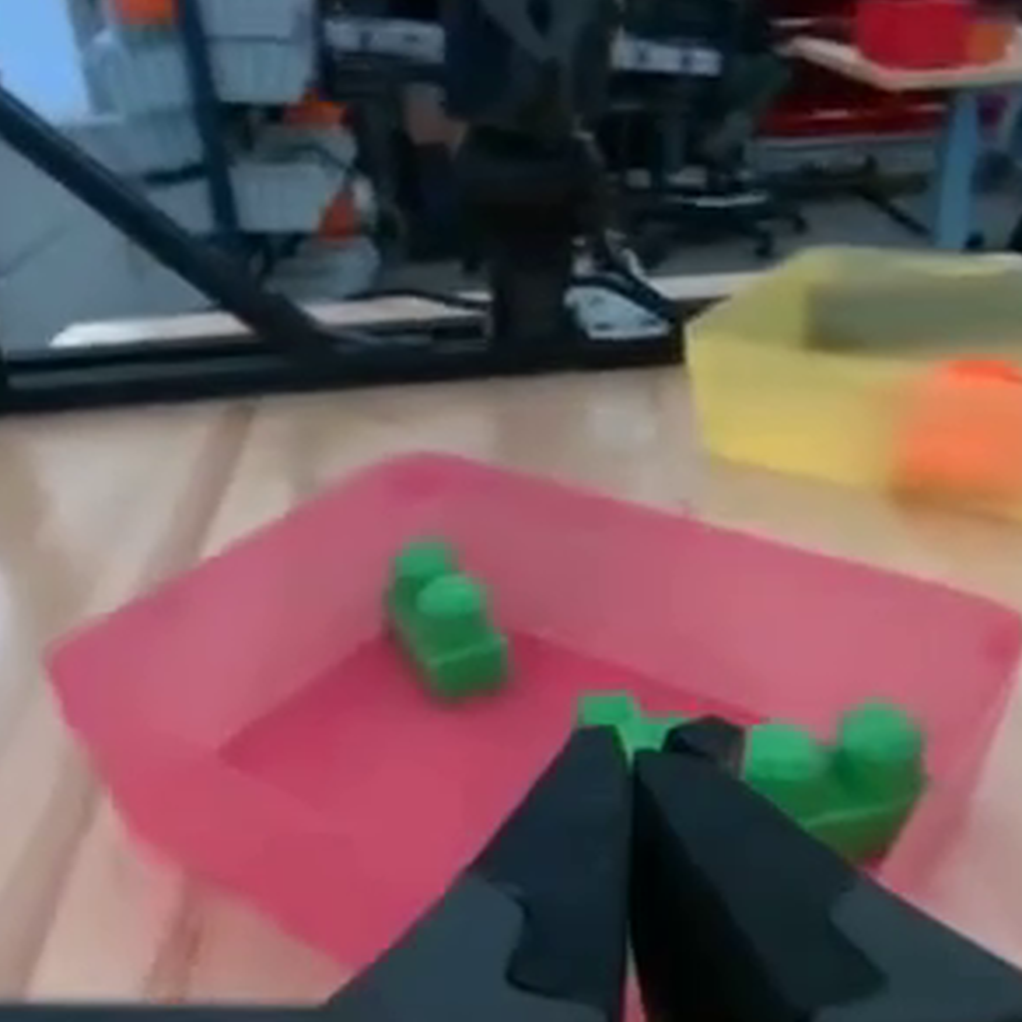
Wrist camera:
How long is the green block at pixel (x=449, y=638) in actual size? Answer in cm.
6.4
